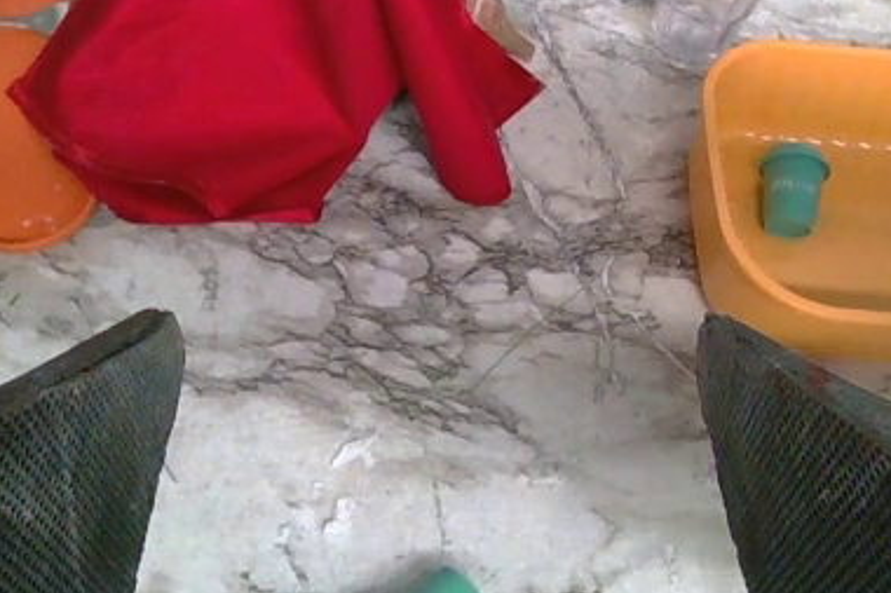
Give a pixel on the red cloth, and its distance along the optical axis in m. (270, 8), 0.454 m
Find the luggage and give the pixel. I can't see the luggage here.
